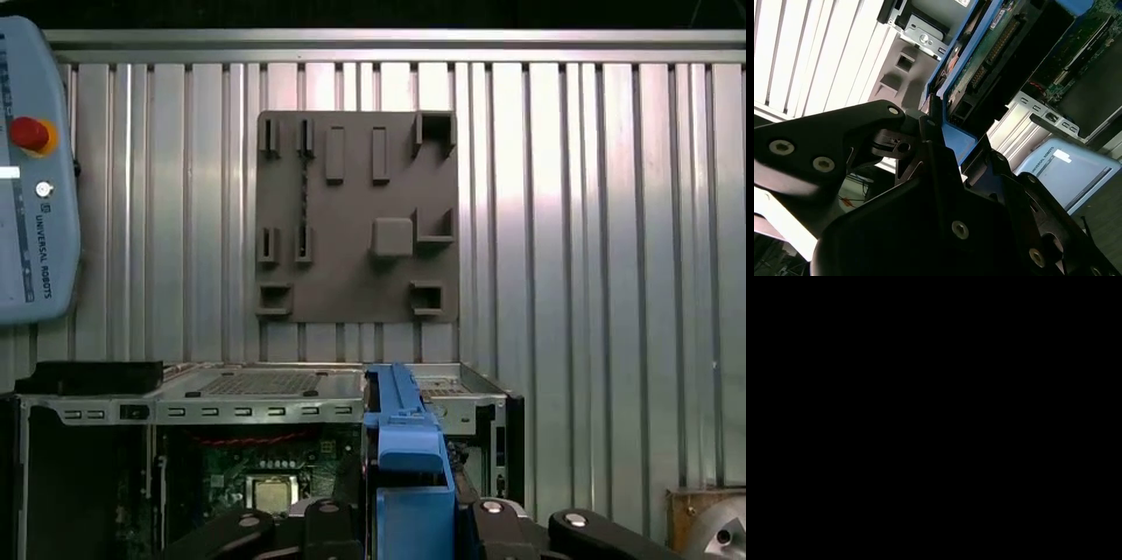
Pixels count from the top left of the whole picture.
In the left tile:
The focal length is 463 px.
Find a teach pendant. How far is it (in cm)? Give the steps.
Position in the image: (35, 175)
Edges: (39, 30), (39, 320)
Apparent size = 320 − 30 = 290 px
Real size ≈ 28.1 cm
Distance = focal length × real size ÷ apparent size = 463 × 28.1 ÷ 290 = 44.9 cm
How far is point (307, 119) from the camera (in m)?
0.450
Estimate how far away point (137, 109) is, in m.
0.479
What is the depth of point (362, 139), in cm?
46.9
